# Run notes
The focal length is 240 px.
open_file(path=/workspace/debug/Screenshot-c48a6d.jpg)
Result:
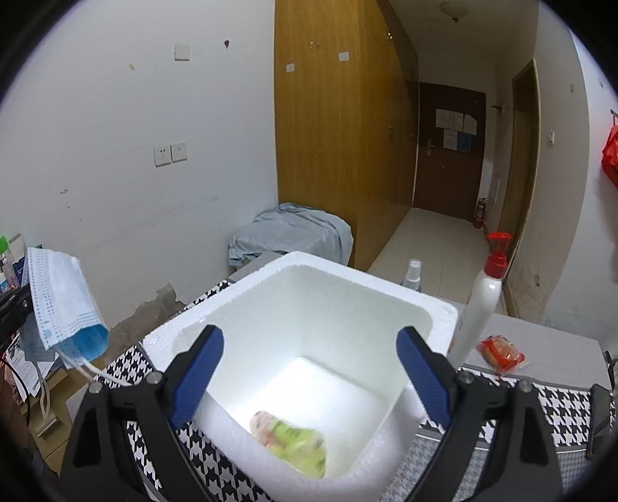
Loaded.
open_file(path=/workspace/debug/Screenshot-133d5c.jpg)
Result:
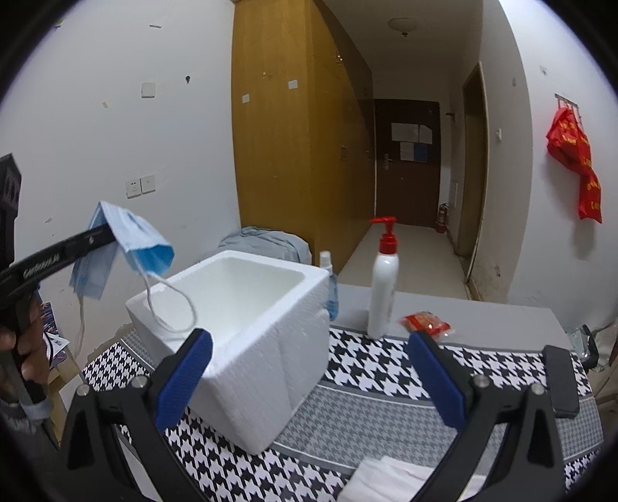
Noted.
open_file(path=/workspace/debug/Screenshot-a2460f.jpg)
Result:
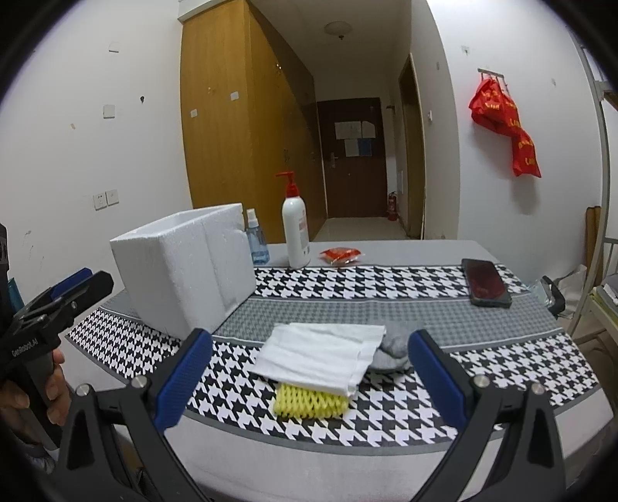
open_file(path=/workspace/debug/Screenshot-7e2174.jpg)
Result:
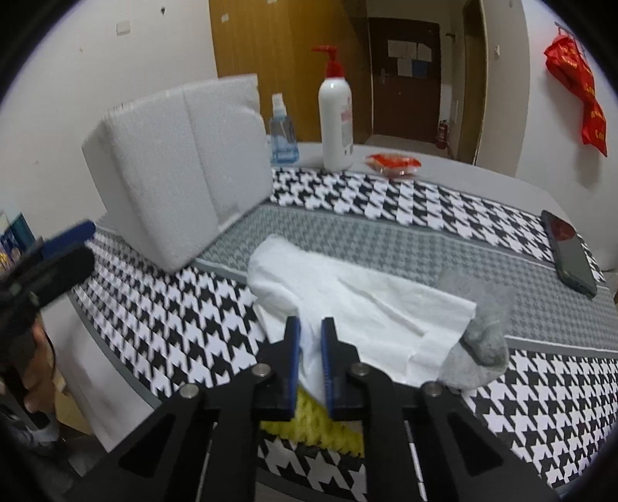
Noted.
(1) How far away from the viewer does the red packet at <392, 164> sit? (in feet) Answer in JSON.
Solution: {"result_ft": 1.0}
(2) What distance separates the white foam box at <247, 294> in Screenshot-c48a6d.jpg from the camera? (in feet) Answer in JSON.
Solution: {"result_ft": 0.6}
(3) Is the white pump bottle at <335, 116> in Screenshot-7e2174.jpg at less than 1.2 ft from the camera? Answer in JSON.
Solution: {"result": true}
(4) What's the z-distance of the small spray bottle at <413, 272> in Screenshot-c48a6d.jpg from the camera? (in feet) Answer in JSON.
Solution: {"result_ft": 1.0}
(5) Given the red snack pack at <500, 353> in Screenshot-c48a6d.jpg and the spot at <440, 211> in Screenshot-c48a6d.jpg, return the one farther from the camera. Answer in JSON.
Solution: {"result": "spot at <440, 211> in Screenshot-c48a6d.jpg"}
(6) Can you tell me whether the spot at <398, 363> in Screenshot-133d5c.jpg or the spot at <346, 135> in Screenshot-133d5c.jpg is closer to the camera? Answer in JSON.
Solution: {"result": "spot at <398, 363> in Screenshot-133d5c.jpg"}
